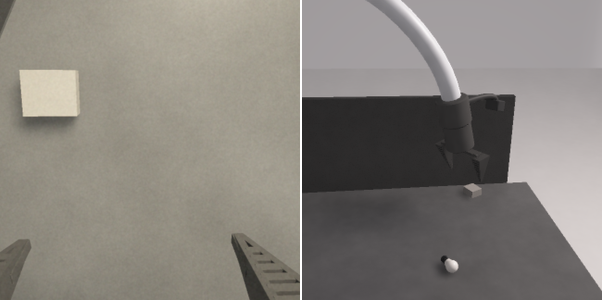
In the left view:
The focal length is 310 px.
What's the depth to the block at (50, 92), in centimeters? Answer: Around 20.0 centimeters.
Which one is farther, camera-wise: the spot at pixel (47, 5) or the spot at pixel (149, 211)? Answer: The spot at pixel (149, 211) is deeper.
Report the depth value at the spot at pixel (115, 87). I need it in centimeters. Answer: Estimated at 22.0 centimeters.
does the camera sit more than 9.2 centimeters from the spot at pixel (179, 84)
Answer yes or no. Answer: Yes.
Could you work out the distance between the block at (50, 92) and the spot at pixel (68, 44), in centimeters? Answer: It comes to 3.8 centimeters.
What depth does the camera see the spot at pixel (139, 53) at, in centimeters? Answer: 21.7 centimeters.
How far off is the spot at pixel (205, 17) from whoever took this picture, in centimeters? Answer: 21.6 centimeters, roughly.
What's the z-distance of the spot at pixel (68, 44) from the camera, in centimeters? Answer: Looks like 21.0 centimeters.
